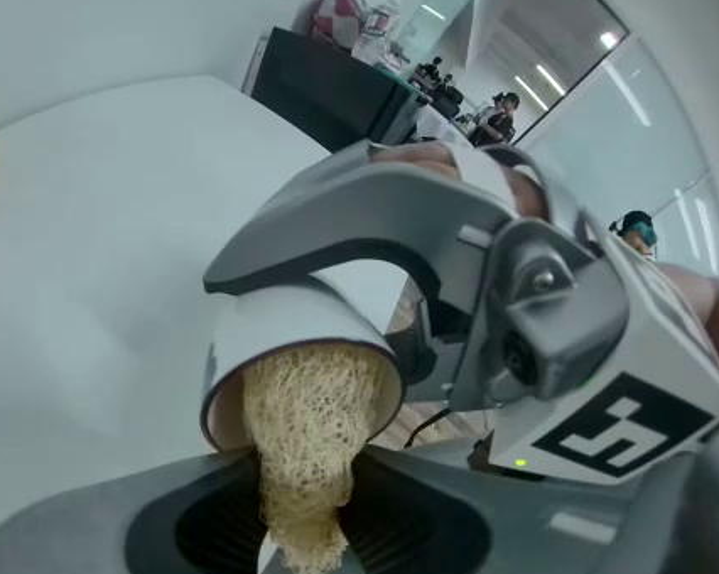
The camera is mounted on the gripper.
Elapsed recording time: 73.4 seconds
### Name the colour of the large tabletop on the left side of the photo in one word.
White

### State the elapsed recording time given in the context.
The elapsed recording time is 73.4 seconds.

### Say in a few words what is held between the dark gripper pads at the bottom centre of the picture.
A pale, fibrous loofah scrubber

### Do you think the loofah scrubber at <306, 419> or the spot at pixel <341, 189> is closer to the camera?
The loofah scrubber at <306, 419>.

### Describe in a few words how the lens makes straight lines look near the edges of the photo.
Curved by wide-angle distortion

### How much farther from the camera is the spot at pixel <348, 282> than the spot at pixel <341, 206>, in inches? Round it.
9in.

